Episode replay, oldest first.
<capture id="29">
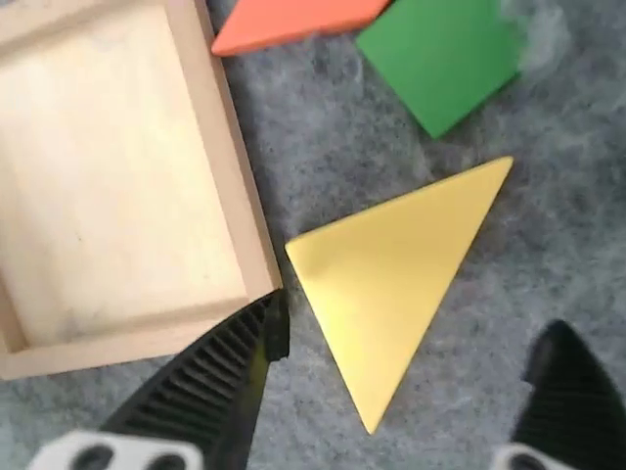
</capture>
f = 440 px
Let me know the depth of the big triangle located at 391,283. 13.2 cm
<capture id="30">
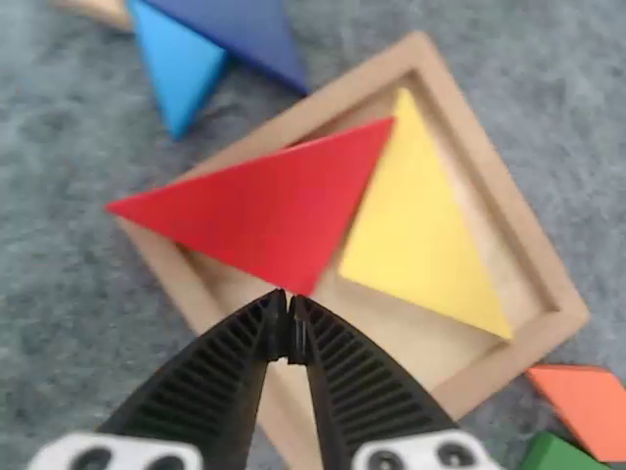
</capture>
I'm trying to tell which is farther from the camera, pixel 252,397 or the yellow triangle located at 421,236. the yellow triangle located at 421,236
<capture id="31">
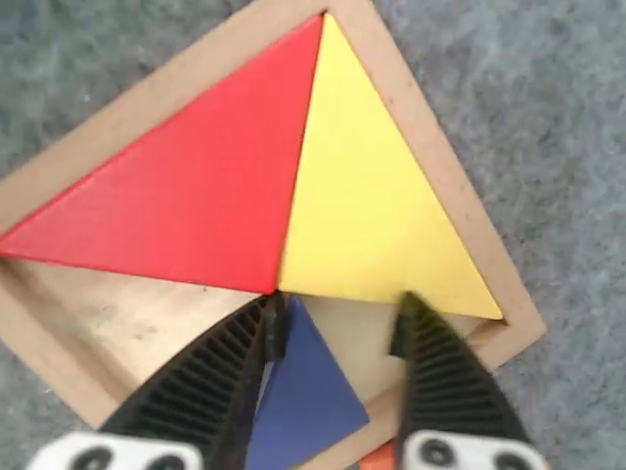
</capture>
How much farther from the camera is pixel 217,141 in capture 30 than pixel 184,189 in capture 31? 4.4 cm
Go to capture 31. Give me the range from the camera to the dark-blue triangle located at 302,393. 13.3 cm
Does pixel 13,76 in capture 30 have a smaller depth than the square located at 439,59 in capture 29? no
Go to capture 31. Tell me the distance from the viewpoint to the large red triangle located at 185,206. 10.9 cm
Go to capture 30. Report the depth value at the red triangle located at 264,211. 14.1 cm
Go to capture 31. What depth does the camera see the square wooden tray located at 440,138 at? 11.7 cm
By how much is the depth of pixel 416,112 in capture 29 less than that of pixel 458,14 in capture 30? 4.3 cm
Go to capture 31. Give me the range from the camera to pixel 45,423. 12.9 cm
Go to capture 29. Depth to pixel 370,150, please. 13.5 cm
